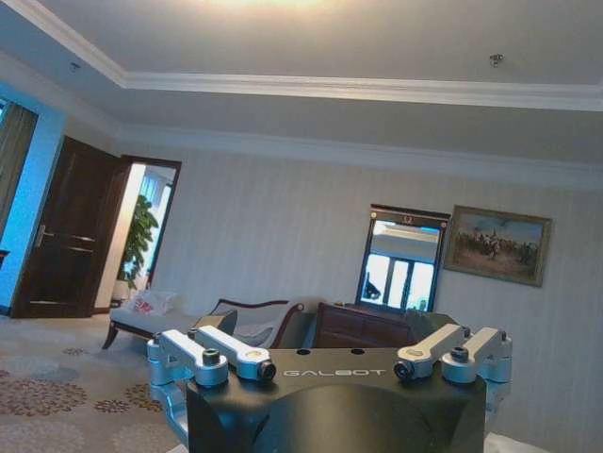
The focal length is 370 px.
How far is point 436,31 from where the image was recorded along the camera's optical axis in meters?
2.165

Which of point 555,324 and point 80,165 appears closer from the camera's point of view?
point 555,324

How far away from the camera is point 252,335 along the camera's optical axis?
10.148 ft

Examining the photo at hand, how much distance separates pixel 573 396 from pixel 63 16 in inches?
194.79

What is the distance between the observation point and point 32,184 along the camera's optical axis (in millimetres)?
3902

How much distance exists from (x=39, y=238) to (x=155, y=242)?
46.43 inches

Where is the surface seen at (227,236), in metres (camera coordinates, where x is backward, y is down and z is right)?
(-4.056, 0.057, -0.825)

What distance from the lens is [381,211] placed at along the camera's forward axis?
11.796 ft

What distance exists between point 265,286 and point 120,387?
1.601m

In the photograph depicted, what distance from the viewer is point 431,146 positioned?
11.411 ft

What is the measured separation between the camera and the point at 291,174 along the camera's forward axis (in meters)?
3.970

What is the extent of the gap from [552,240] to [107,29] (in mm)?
4023

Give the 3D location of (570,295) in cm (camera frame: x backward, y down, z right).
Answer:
(-306.9, 53.9, 222.9)

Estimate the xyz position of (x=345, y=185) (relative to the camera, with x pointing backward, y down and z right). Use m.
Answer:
(-3.782, -0.464, 0.429)

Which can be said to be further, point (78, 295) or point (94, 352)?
point (78, 295)

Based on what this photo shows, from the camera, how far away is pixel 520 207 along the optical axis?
129.70 inches

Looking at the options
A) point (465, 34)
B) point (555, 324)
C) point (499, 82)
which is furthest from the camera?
point (555, 324)

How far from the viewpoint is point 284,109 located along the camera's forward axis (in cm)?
332.0

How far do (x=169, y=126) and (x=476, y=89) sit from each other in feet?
11.190

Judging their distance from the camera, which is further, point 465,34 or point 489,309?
point 489,309

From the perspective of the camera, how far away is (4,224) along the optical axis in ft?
12.801

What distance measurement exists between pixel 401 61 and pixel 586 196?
81.23 inches

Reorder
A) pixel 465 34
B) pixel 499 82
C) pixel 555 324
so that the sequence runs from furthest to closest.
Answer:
pixel 555 324 → pixel 499 82 → pixel 465 34
